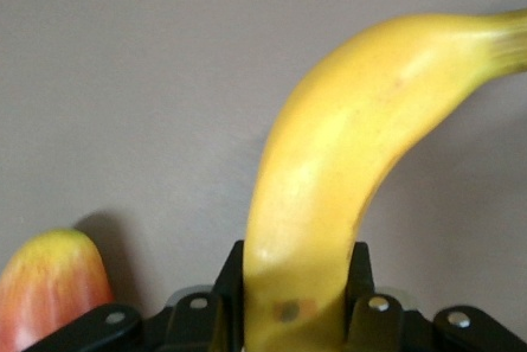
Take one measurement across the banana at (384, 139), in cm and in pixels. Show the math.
Physical size ~ 11.6 cm
Opposite edges: (245, 328), (478, 15)
Size in pixels = sqrt((478 - 245)**2 + (328 - 15)**2) = 390 px
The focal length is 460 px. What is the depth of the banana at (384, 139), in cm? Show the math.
Depth = focal length * physical size / size in pixels = 460 * 11.6 / 390 = 13.7 cm
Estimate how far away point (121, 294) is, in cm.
27.7
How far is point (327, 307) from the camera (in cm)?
12.9
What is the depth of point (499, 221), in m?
0.238
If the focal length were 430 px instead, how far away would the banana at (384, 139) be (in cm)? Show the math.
Depth = focal length * physical size / size in pixels = 430 * 11.6 / 390 = 12.8 cm
